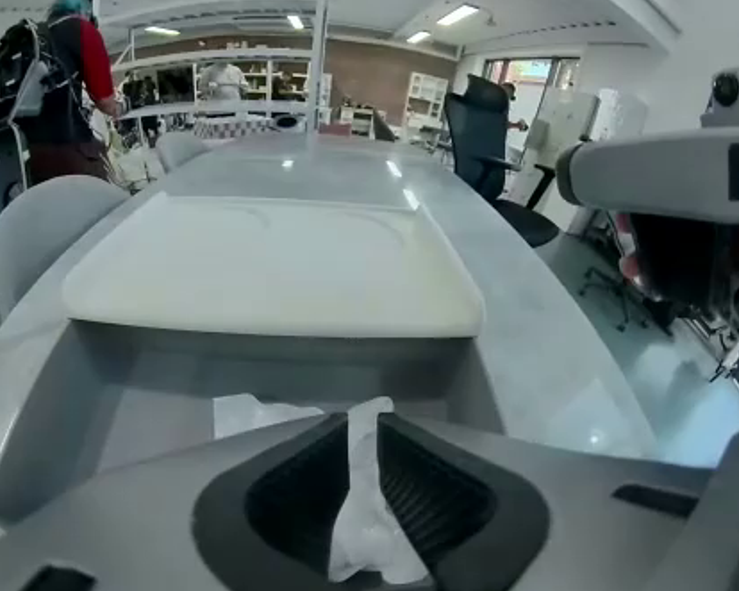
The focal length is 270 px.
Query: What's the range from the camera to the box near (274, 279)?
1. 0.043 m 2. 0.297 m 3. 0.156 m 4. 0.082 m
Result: 3.
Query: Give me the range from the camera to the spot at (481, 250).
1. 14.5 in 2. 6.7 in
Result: 1.
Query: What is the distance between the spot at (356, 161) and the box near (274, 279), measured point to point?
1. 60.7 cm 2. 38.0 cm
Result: 1.
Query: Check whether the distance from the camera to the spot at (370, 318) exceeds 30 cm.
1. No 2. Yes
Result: 1.
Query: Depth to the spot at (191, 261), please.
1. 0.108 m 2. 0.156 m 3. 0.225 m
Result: 2.
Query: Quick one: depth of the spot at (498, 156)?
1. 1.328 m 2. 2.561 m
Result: 1.
